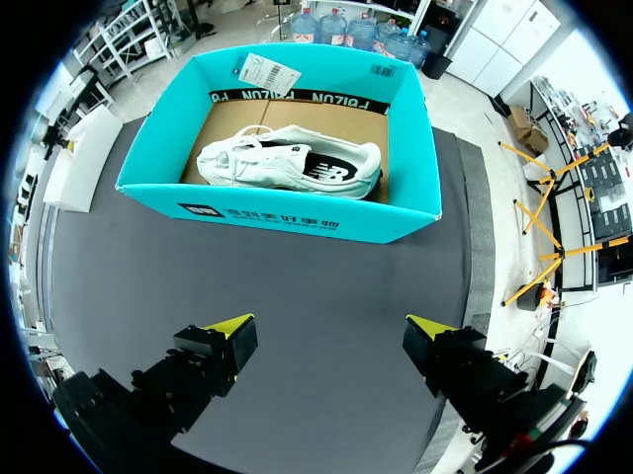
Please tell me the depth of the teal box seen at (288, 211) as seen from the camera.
8.5 inches
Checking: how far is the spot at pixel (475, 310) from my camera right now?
13.2 inches
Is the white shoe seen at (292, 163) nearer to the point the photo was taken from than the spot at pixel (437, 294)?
Yes
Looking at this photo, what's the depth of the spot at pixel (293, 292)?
12.2 inches
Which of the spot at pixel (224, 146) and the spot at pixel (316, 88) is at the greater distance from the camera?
The spot at pixel (316, 88)
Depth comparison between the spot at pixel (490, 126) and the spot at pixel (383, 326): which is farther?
The spot at pixel (490, 126)
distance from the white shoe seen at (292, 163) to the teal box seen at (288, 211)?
2.5 inches
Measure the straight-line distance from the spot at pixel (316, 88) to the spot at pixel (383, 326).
17.7 inches
